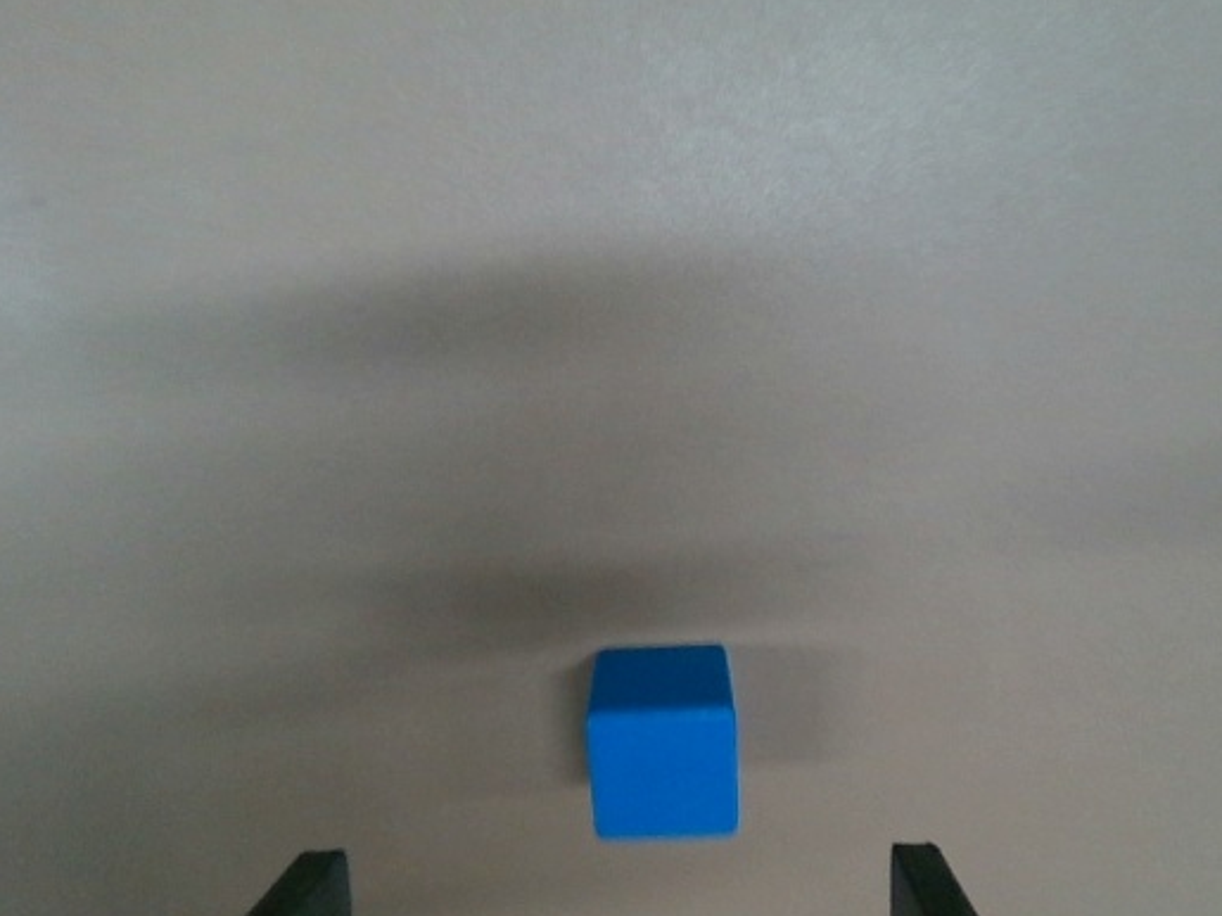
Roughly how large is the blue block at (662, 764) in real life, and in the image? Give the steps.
Physical size ≈ 6.6 cm
Endpoints: (658, 649), (666, 838)
Size in pixels = √((666 - 658)² + (838 - 649)²) = 189 px
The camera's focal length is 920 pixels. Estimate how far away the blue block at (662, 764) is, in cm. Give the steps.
Distance = focal length × physical size / size in pixels = 920 × 6.6 / 189 = 32.1 cm
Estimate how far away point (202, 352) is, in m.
0.309
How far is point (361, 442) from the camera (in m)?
0.320
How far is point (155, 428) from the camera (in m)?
0.317
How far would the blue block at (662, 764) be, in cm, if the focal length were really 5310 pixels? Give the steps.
Distance = focal length × physical size / size in pixels = 5310 × 6.6 / 189 = 185.4 cm
